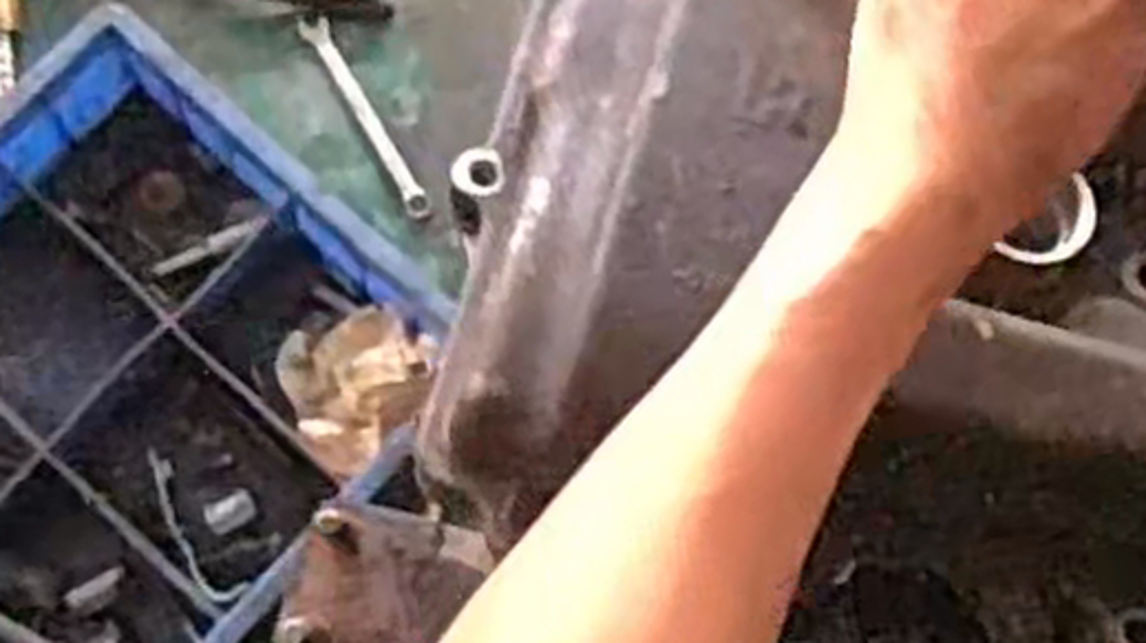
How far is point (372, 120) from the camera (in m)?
1.089
